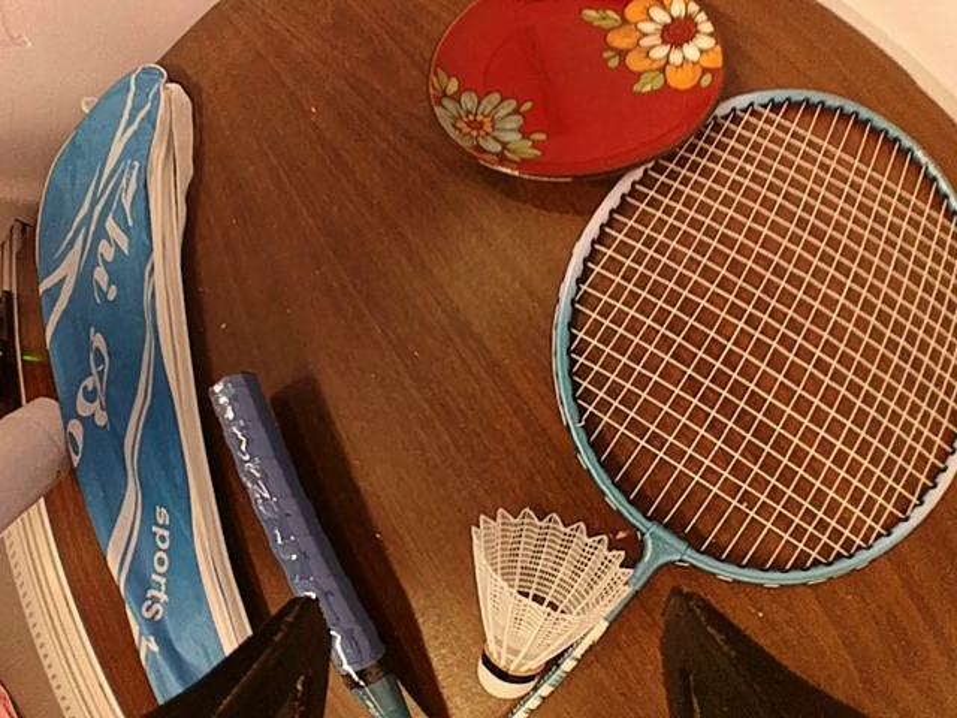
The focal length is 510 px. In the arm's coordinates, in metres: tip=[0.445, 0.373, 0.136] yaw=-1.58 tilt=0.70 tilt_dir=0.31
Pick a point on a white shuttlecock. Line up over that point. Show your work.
White shuttlecock: pixel (527, 617)
Going straight down, the gripper lands at: (560, 556)
Error right in the picture ≈ -0.013 m
Error up in the picture ≈ -0.023 m
Picture right, in the arm's axes = (cos(yaw), sin(yaw)) = (cos(-1.58), sin(-1.58)) = (-0.009, -1.000)
Picture up, in the arm's axes = (-sin(yaw), cos(yaw)) = (1.000, -0.009)
Move = error right × picture right + error up × picture up = -0.013 × (-0.009, -1.000) + (-0.023) × (1.000, -0.009) = (-0.023, 0.013) m
Target = tip + move = (0.445, 0.373) + (-0.023, 0.013) = (0.422, 0.386) m
Length of the move = √((-0.023)² + 0.013²) = 0.026 m
Lined up before moving (within 0.02 m)? 0.026 ≥ 0.02, so no
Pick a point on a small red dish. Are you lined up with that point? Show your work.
Small red dish: pixel (549, 89)
Going straight down, the gripper lands at: (560, 556)
Error right in the picture ≈ 0.007 m (measured parallel to the ground, though from here the point appears left of the landing spot)
Error up in the picture ≈ 0.223 m
Picture right, in the arm's axes = (cos(yaw), sin(yaw)) = (cos(-1.58), sin(-1.58)) = (-0.009, -1.000)
Picture up, in the arm's axes = (-sin(yaw), cos(yaw)) = (1.000, -0.009)
Move = error right × picture right + error up × picture up = 0.007 × (-0.009, -1.000) + 0.223 × (1.000, -0.009) = (0.223, -0.009) m
Target = tip + move = (0.445, 0.373) + (0.223, -0.009) = (0.668, 0.364) m
Length of the move = √(0.223² + (-0.009)²) = 0.223 m
Lined up (within 0.02 m)? 0.223 ≥ 0.02, so no
